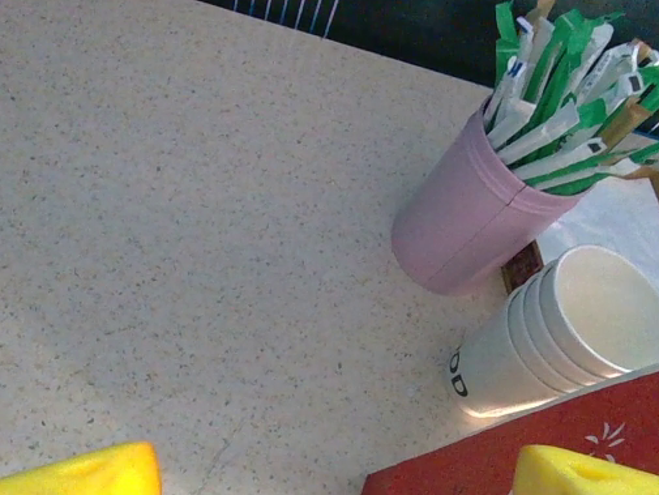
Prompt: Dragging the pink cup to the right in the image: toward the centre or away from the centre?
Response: away from the centre

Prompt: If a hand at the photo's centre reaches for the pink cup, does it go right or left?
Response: right

